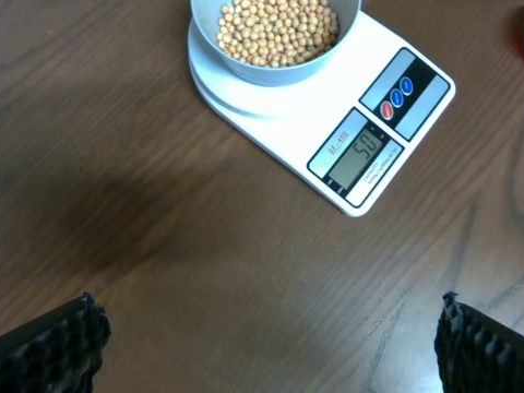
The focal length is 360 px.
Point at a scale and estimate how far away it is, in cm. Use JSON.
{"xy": [343, 123], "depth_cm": 29.4}
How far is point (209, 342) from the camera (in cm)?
27.9
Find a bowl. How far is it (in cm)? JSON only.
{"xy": [261, 75], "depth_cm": 25.3}
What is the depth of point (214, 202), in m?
0.303
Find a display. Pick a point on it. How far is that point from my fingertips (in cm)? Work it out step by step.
Where the fingertips would meet: pixel (270, 322), depth ≈ 9.5 cm
Display: pixel (367, 145), depth ≈ 29.4 cm
Ahead = object depth − fingertip depth = 29.4 − 9.5 = 19.9 cm
Right of the fingertips ≈ 7.8 cm
Down from the fingertips ≈ -7.6 cm
Distance = √(ahead² + right² + down²) = √(19.9² + 7.8² + (-7.6)²) = 22.7 cm
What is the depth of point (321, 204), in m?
0.302
